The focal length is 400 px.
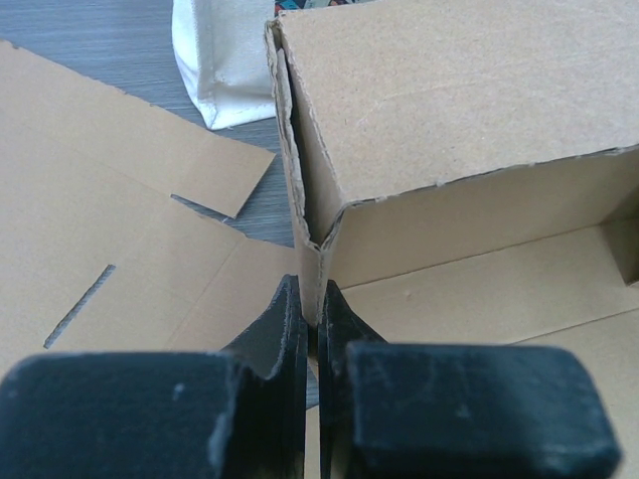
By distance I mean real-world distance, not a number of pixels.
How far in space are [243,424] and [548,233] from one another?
0.920 ft

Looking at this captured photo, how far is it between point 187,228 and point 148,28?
0.222 metres

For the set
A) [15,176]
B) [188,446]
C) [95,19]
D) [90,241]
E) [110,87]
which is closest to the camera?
[188,446]

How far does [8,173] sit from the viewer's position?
0.283 metres

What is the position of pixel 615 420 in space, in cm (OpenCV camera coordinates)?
(16.6, 10.1, 21.8)

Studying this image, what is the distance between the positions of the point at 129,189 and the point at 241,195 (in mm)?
81

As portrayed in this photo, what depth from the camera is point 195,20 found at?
9.30 inches

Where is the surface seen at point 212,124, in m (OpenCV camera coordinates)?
(-0.083, -0.089, 0.307)

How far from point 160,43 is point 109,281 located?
22.9 centimetres

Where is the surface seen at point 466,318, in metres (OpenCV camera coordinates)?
(0.091, 0.049, 0.242)

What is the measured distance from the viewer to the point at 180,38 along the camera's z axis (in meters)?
0.282

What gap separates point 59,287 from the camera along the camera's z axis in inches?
9.66

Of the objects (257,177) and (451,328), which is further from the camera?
(257,177)

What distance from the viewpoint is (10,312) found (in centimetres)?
23.7

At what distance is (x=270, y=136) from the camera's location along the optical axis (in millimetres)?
307

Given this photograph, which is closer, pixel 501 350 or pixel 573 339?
pixel 501 350

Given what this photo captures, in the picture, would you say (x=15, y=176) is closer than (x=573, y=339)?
No

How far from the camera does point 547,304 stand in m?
0.248

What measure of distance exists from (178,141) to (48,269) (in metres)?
0.124

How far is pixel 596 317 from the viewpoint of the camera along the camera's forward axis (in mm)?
246

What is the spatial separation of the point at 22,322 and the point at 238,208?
146mm

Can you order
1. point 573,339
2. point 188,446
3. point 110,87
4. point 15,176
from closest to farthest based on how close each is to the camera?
1. point 188,446
2. point 573,339
3. point 15,176
4. point 110,87

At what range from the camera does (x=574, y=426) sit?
30 millimetres
